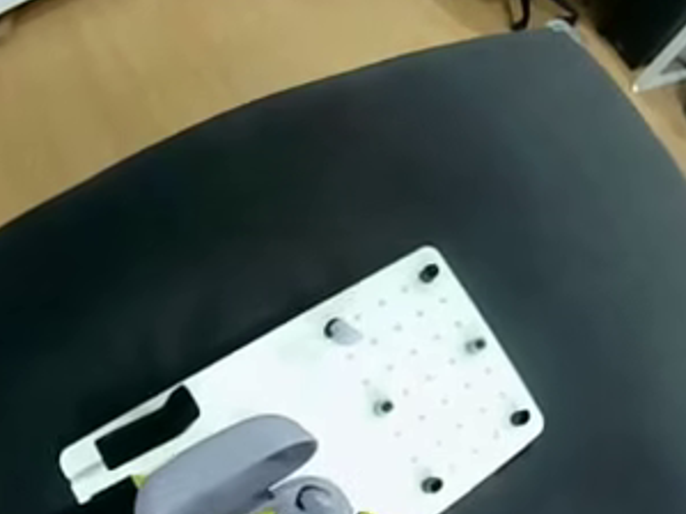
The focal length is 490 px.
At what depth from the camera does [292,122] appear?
1.277ft

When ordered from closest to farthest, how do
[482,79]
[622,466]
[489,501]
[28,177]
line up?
[489,501] < [622,466] < [482,79] < [28,177]

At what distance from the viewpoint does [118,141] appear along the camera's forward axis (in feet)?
4.01

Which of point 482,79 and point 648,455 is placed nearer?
point 648,455

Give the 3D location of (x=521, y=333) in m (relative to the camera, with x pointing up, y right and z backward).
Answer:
(-0.055, 0.135, -0.347)

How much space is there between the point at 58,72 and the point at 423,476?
1.59 meters

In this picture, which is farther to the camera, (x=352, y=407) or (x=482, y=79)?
(x=482, y=79)

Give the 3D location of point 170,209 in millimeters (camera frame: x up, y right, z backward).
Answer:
(37, -124, -340)

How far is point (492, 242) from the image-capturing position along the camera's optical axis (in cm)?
37.5

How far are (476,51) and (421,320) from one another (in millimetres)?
316

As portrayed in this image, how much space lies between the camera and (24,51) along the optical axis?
132.3 cm

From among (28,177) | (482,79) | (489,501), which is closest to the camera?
(489,501)

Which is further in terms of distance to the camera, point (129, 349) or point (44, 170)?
point (44, 170)

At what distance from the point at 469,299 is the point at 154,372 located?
0.743ft

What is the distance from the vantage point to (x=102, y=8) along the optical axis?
1.45 metres

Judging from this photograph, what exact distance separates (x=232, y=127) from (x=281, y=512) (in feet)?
1.08

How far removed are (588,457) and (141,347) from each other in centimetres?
33.7

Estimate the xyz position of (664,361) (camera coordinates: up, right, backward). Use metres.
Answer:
(-0.082, 0.294, -0.367)

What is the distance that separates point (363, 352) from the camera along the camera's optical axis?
31.4 centimetres

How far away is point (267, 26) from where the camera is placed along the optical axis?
1.49m

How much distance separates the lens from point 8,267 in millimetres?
301

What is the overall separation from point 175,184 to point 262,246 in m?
0.09

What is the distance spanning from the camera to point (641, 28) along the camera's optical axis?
1.73 m
